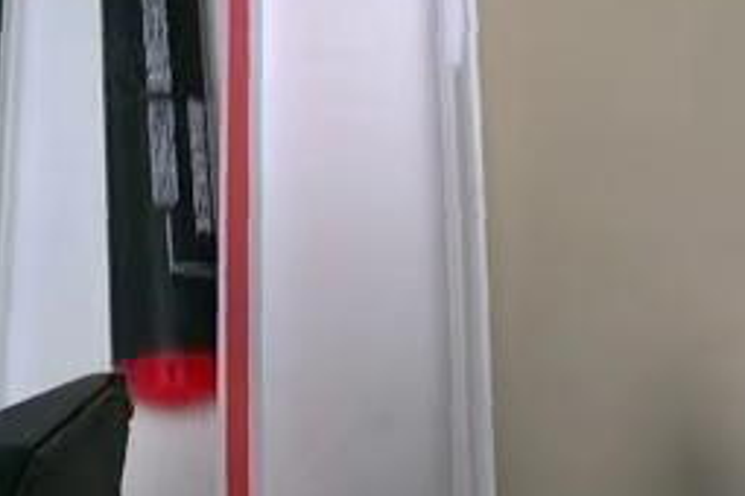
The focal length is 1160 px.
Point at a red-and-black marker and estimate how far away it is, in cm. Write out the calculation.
Location: (159, 124)
Edge pixels: (107, 65), (203, 63)
Size in the image = sqrt((203 - 107)^2 + (65 - 63)^2) = 96 px
Actual size: about 1.6 cm
Depth = focal length * actual size / size in the image = 1160 * 1.6 / 96 = 19.3 cm
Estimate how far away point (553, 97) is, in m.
0.187
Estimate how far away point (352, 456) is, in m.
0.178
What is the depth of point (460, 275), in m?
0.180
